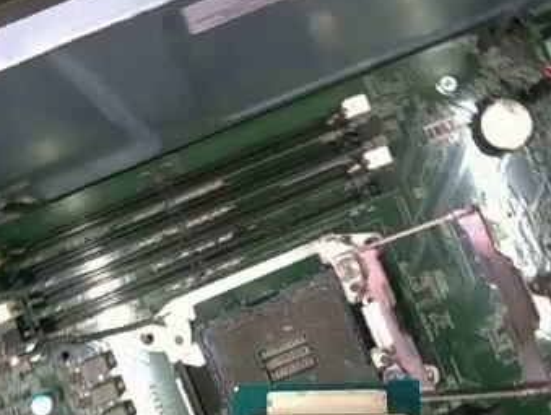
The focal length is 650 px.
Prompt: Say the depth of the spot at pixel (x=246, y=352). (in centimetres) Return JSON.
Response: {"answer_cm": 24.7}

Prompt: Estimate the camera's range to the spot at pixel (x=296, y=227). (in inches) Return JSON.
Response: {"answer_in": 9.9}

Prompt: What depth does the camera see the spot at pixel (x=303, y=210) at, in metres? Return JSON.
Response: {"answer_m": 0.252}

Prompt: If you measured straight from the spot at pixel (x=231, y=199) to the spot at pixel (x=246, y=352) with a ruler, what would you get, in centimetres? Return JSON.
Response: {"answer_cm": 5.9}

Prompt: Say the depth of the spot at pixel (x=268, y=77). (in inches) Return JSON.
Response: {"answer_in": 8.5}

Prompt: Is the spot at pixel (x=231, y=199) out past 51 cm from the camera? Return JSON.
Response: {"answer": false}

